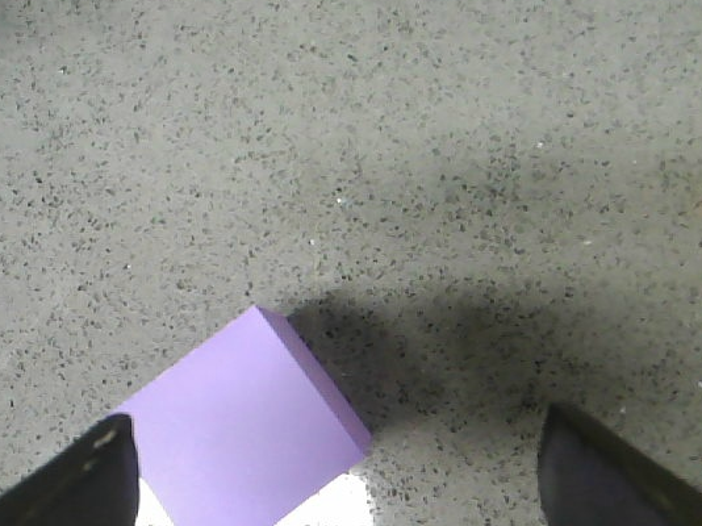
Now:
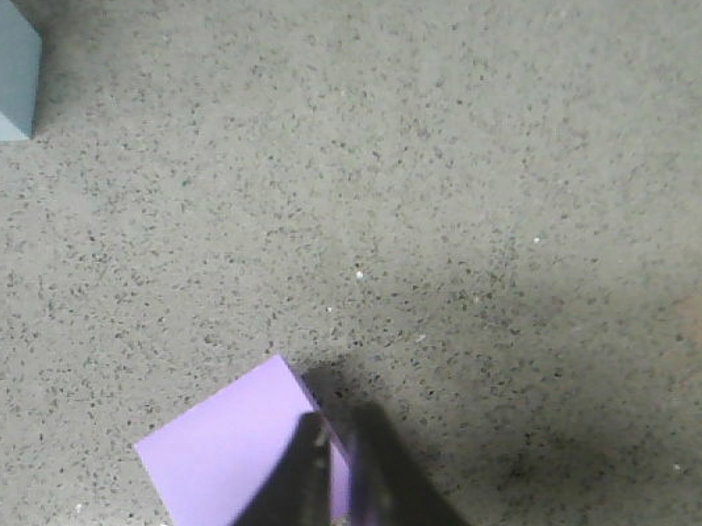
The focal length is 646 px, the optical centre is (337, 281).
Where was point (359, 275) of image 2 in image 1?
[342, 201]
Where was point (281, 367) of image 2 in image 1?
[258, 319]
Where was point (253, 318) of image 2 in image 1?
[228, 258]
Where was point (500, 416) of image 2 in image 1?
[507, 344]
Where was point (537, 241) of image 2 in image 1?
[540, 146]
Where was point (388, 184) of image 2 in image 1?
[368, 92]
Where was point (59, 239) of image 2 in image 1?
[3, 184]
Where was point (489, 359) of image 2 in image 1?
[492, 284]
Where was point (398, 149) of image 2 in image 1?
[378, 49]
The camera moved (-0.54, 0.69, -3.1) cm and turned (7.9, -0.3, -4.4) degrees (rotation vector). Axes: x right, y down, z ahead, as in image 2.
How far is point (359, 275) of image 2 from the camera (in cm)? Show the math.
Match in image 1: (342, 201)
Lens distortion: small
With the camera's turn undone = (342, 201) rotated by (-7.9, 0.3, 4.4) degrees = (348, 291)
Shift in y = 291 - 275 = 16 px
Pixels from centre = 291 - 281 = 10 px
Depth = (focal length * move down - pixels from centre * move ahead) / shift = (646 * 0.69 - 10 * (-3.1)) / 16 = (445.74 - (-31)) / 16 = 476.74 / 16 = 29.8 cm
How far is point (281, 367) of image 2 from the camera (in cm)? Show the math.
Match in image 1: (258, 319)
Lens distortion: small
With the camera's turn undone = (258, 319) rotated by (-7.9, 0.3, 4.4) degrees = (254, 403)
Shift in y = 403 - 367 = 36 px
Pixels from centre = 403 - 281 = 122 px
Depth = (focal length * move down - pixels from centre * move ahead) / shift = (646 * 0.69 - 122 * (-3.1)) / 36 = (445.74 - (-378.2)) / 36 = 823.94 / 36 = 22.9 cm
